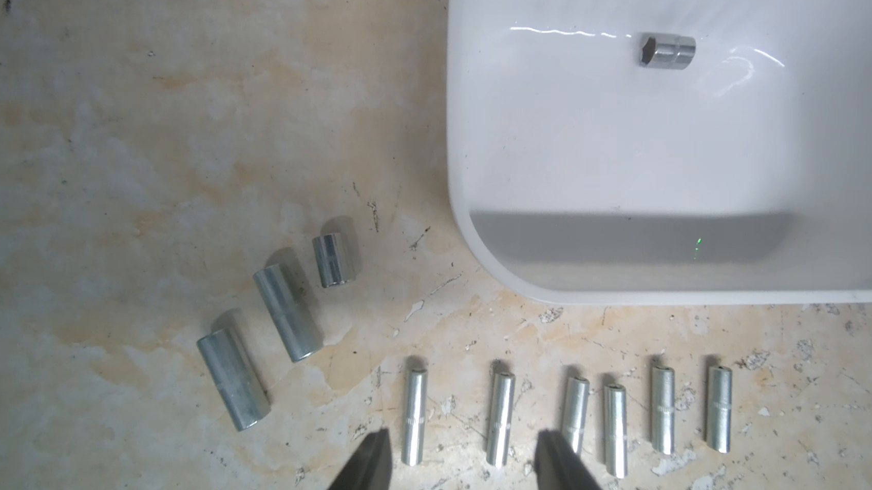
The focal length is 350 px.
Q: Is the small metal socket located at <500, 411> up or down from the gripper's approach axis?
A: It's down.
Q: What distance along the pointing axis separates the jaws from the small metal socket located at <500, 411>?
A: Something like 7.2 cm.
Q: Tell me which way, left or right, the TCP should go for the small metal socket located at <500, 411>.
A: From what I can see, right.
